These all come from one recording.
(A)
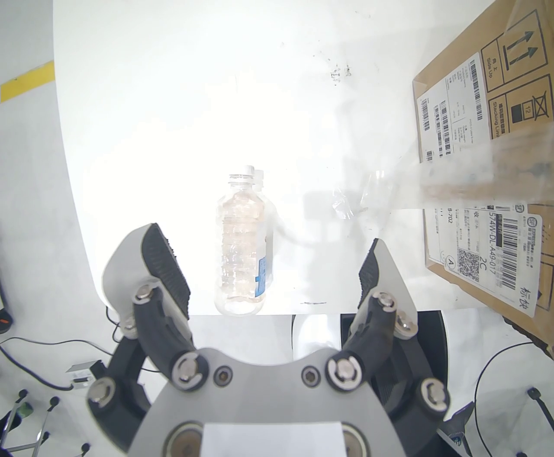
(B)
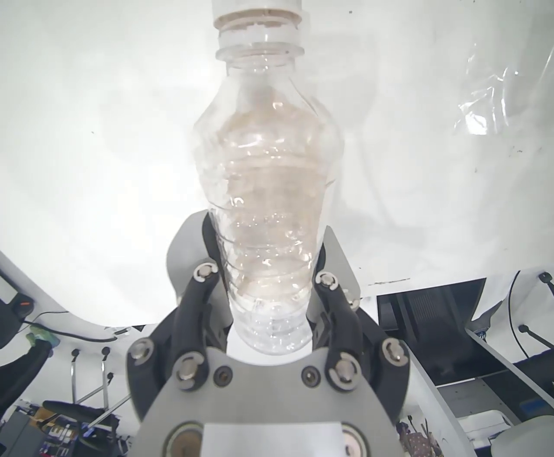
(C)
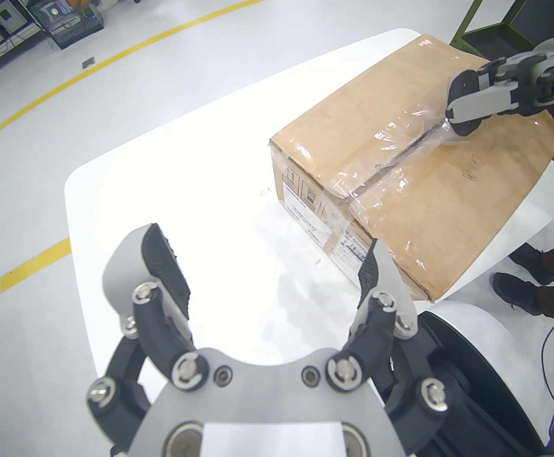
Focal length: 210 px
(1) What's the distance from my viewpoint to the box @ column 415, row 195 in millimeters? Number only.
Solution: 206
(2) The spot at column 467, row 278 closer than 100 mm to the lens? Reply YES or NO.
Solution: NO
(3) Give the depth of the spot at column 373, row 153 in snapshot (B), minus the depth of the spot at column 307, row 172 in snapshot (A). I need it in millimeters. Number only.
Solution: -144
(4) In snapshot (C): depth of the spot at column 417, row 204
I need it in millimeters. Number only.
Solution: 203
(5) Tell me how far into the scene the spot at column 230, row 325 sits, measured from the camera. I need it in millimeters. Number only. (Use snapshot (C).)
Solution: 345
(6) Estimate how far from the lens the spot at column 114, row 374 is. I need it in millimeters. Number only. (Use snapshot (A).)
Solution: 70
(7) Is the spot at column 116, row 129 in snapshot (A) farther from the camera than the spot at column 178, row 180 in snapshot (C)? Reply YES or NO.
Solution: NO
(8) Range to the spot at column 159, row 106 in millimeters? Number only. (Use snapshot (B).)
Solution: 113
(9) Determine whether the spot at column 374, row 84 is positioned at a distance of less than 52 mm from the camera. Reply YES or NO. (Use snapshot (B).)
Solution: NO
